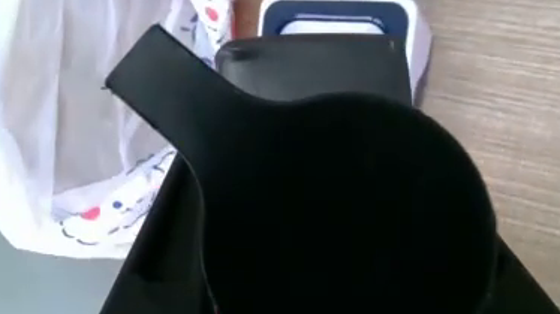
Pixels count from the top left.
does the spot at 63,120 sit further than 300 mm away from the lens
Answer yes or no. yes
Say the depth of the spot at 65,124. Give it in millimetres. 423 mm
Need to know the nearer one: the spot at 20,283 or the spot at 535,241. the spot at 535,241
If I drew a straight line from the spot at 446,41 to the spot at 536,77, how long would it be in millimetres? 58 mm
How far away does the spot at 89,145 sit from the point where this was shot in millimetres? 413 mm
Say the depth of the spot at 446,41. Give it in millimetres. 322 mm
